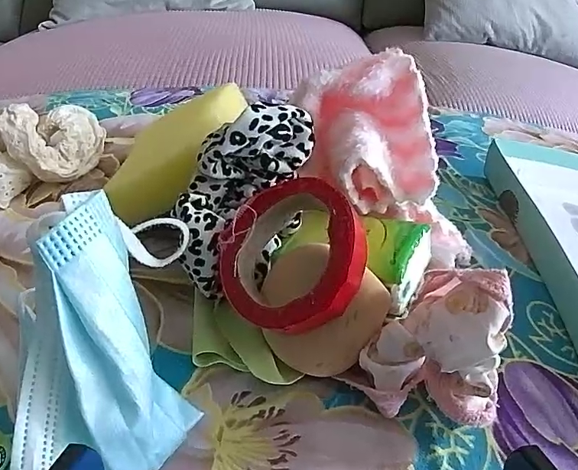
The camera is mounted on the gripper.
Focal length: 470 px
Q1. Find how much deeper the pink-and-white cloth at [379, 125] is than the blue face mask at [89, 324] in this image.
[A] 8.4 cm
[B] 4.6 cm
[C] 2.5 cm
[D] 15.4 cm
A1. A

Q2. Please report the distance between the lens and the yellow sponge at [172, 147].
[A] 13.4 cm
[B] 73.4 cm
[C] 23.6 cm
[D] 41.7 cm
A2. C

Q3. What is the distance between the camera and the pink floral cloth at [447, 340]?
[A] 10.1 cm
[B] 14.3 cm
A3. B

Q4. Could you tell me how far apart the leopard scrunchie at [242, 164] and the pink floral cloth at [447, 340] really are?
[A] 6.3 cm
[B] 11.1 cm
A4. B

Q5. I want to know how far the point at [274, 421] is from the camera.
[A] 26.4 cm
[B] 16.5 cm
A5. B

